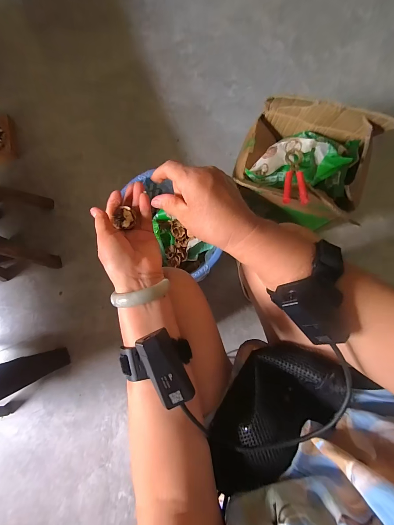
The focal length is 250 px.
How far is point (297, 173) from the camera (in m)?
0.503
